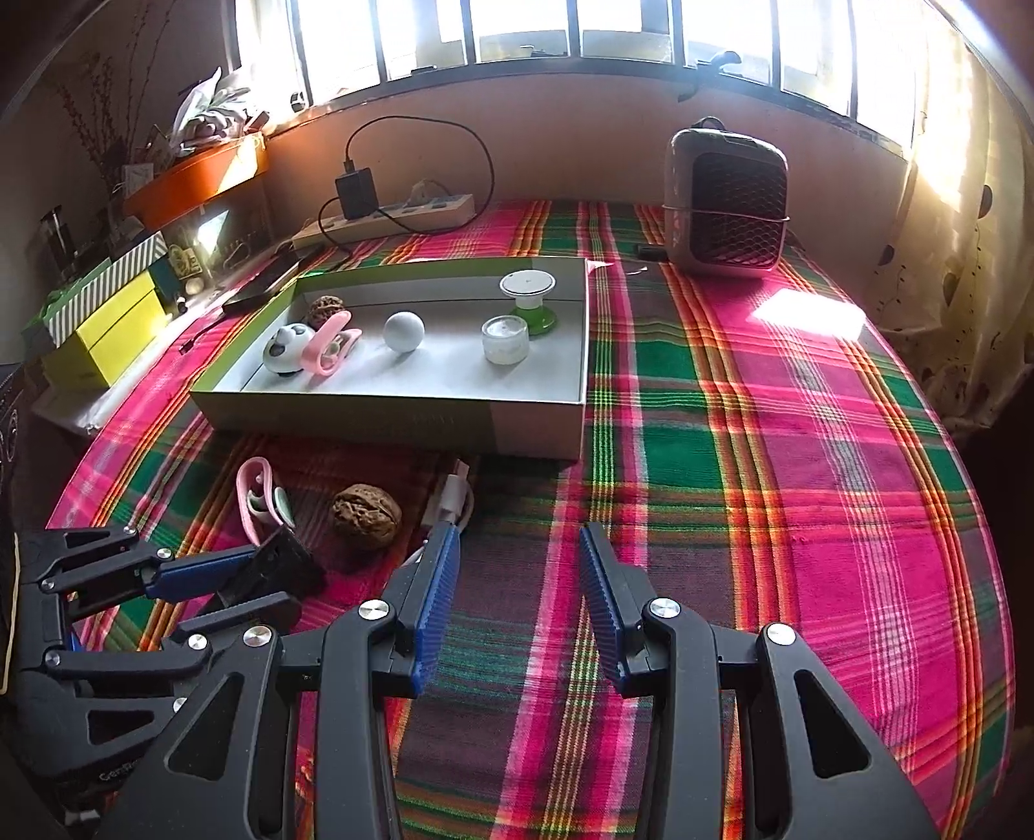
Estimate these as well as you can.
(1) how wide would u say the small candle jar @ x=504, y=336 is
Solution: I'd put it at 2.7 cm.
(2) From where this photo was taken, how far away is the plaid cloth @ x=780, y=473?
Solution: It's 16.3 cm away.
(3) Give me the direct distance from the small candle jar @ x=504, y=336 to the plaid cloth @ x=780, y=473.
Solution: Approximately 16.5 cm.
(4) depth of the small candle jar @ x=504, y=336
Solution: 21.9 cm.
